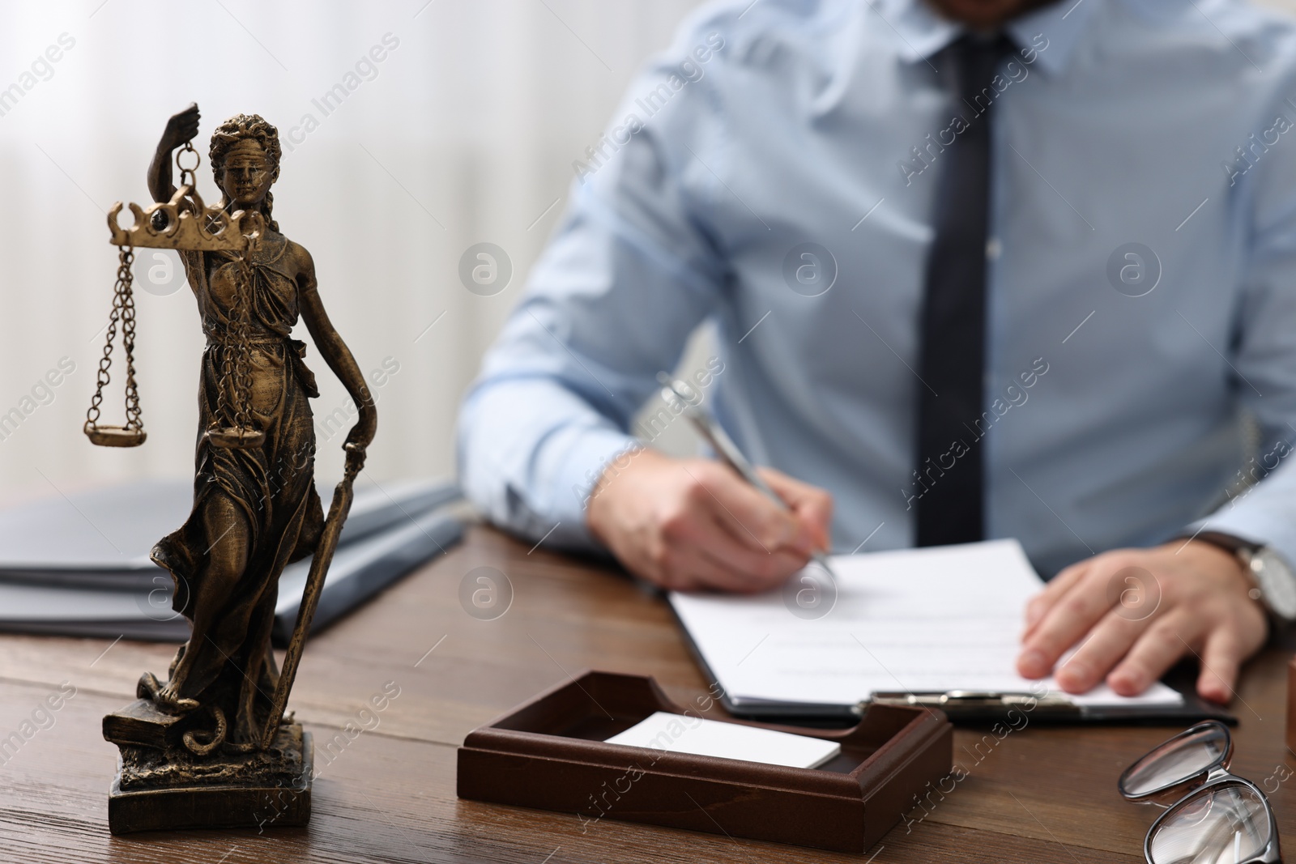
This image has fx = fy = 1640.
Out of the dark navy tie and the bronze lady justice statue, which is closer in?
the bronze lady justice statue
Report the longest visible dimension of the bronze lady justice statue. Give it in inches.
8.7in
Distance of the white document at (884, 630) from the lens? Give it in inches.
28.5in
